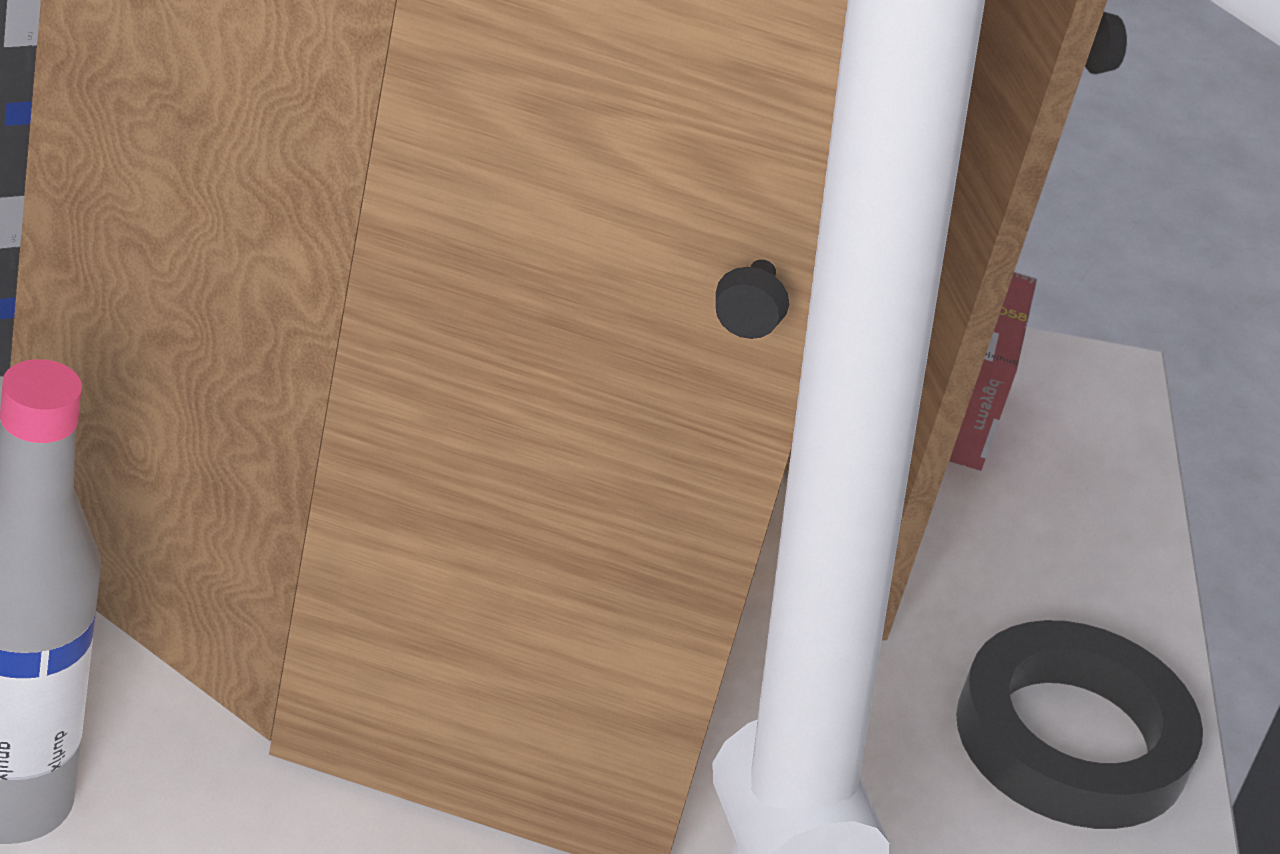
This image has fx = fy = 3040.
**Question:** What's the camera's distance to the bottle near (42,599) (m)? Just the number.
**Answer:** 1.21

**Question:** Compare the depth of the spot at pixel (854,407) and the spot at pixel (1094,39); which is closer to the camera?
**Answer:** spot at pixel (854,407)

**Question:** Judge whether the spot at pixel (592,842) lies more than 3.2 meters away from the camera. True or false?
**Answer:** False.

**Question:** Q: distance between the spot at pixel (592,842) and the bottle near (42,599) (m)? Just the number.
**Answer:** 0.28

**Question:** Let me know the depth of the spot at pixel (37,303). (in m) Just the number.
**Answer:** 1.34

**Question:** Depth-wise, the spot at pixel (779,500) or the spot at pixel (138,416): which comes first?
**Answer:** spot at pixel (138,416)

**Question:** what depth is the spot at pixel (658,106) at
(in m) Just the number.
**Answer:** 1.11

